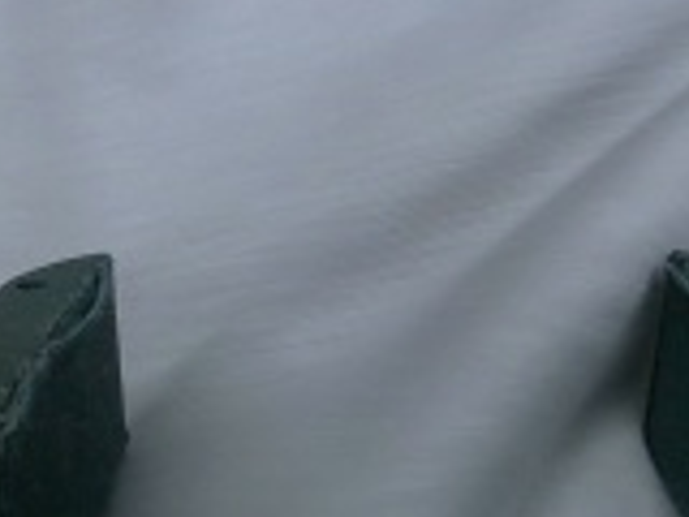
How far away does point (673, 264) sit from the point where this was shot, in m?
0.100
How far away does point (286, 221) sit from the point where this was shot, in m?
0.107
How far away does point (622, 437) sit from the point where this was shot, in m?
0.097
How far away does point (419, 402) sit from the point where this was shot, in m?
0.096
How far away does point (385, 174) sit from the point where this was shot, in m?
0.113
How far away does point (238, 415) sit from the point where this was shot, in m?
0.096
